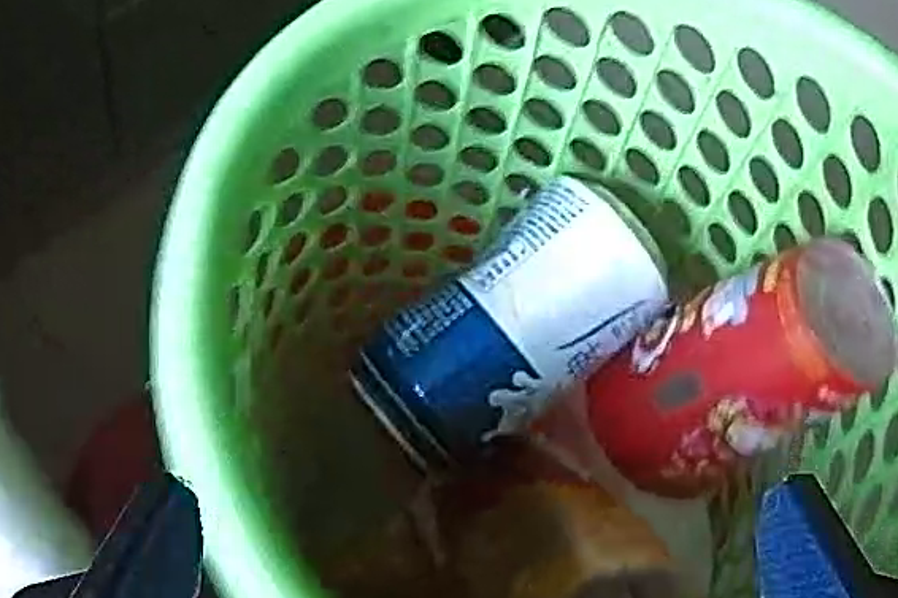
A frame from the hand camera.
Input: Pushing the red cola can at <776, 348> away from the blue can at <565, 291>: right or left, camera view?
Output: right
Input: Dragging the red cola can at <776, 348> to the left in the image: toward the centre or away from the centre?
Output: toward the centre
